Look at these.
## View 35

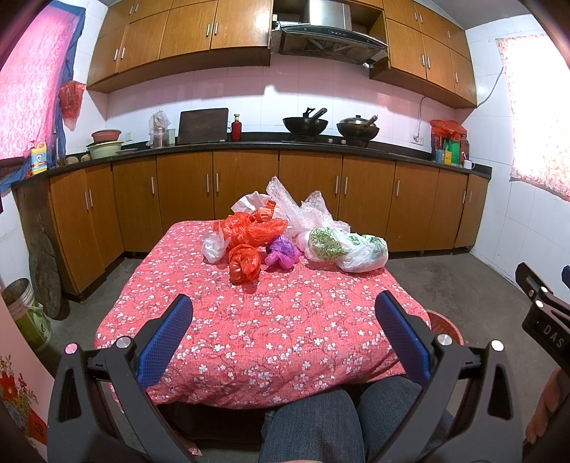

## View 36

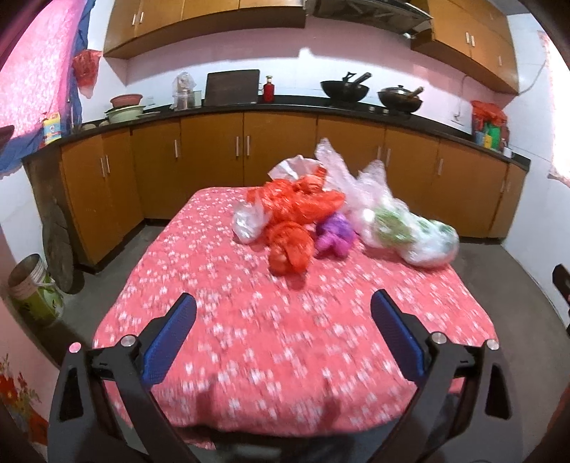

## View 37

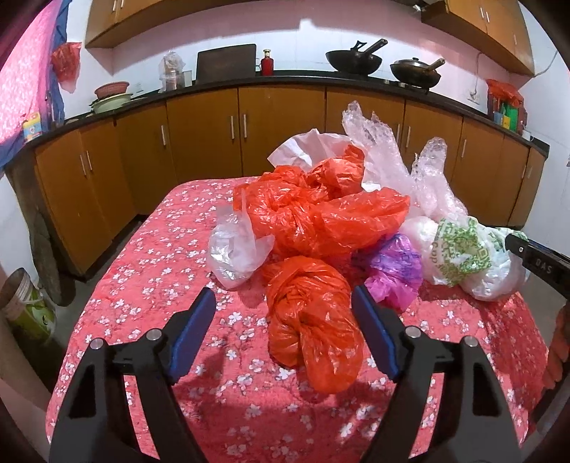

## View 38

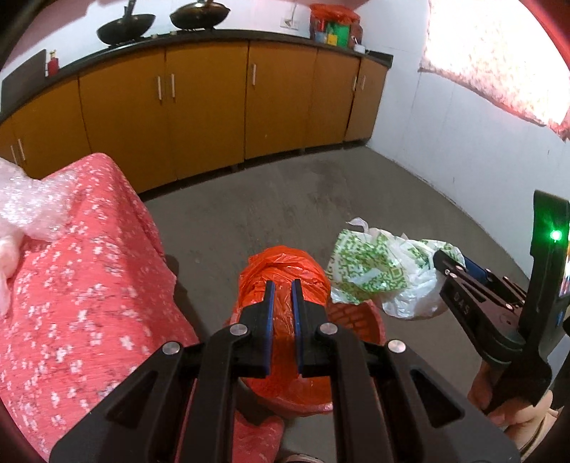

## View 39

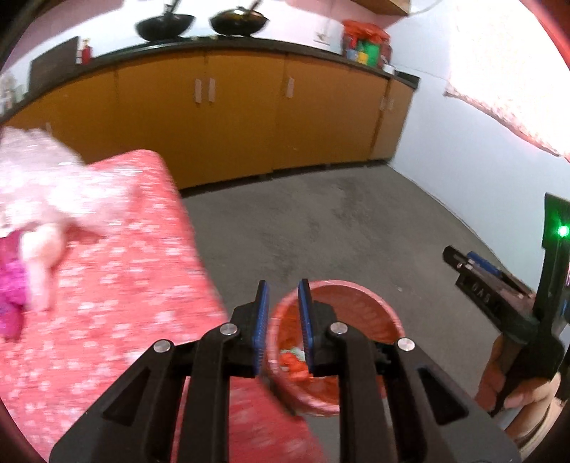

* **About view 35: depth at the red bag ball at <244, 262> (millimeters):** 351
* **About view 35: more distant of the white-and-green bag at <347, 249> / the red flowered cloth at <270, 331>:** white-and-green bag
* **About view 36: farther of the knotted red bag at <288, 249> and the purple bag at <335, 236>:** purple bag
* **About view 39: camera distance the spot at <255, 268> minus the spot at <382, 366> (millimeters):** 739
